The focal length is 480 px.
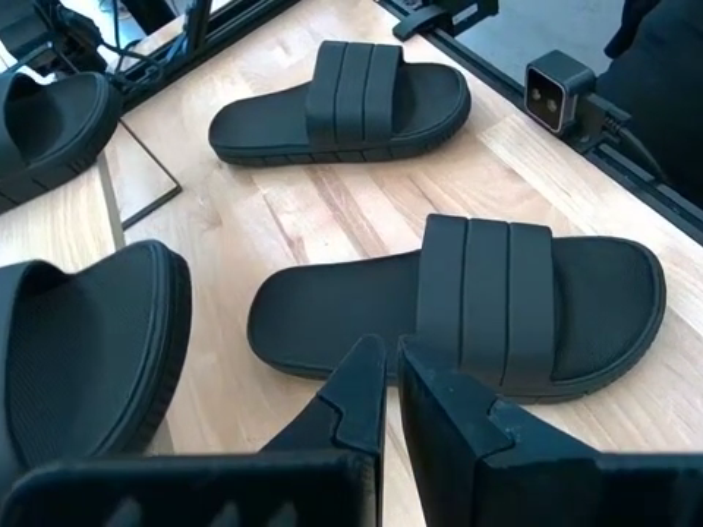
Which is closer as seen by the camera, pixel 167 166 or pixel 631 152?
pixel 631 152

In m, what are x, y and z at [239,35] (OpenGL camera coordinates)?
(-0.153, 0.311, -0.644)

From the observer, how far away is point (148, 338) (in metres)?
0.182

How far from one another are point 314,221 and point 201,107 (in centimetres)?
27.1

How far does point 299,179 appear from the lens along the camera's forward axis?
1.481ft

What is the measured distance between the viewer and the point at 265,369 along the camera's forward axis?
13.84 inches

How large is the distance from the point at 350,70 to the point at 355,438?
15.71 inches

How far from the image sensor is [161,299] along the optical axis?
19.3 cm

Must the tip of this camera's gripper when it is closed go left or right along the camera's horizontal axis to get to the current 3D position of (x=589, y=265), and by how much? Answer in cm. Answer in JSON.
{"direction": "right", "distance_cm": 13.4}

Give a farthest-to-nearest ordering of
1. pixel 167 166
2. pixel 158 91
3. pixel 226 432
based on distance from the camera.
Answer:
pixel 158 91 > pixel 167 166 > pixel 226 432

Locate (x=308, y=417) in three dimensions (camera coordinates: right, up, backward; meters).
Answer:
(-0.006, -0.022, -0.067)

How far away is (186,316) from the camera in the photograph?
0.207m

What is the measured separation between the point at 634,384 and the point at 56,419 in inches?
11.35

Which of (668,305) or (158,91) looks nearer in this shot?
(668,305)

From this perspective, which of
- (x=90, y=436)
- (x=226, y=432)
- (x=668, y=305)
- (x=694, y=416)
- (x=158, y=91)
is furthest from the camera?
(x=158, y=91)

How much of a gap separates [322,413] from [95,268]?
0.614ft

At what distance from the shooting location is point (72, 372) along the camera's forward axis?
189 mm

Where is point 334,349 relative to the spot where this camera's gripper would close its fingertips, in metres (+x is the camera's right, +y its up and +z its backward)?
(-0.020, -0.036, -0.203)

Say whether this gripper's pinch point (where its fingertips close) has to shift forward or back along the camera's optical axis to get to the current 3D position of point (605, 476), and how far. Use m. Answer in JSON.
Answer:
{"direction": "back", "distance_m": 0.074}

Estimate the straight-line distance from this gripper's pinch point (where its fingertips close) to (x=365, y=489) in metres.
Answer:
0.073

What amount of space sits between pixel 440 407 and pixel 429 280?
193 millimetres

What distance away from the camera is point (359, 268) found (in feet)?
1.115

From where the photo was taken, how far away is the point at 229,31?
0.637 metres

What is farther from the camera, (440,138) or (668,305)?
(440,138)

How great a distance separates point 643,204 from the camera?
32.5cm

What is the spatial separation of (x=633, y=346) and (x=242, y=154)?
0.364 m

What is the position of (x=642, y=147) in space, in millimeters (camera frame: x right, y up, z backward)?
(200, 80, -328)
